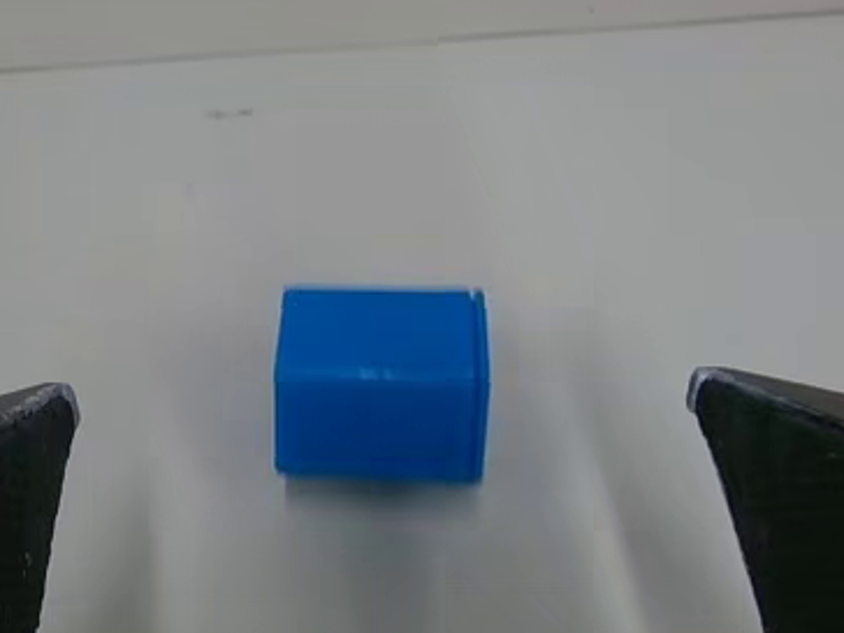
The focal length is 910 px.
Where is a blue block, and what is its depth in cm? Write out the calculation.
Pixel: (381, 383)
Opposite edges: (274, 383), (487, 386)
Apparent size = sqrt((487 - 274)^2 + (386 - 383)^2) = 213 px
Real size: about 3.0 cm
Distance from the camera = focal length * real size / apparent size = 910 * 3.0 / 213 = 12.8 cm
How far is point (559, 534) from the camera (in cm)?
14.4
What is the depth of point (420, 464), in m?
0.136
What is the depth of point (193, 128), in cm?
21.4
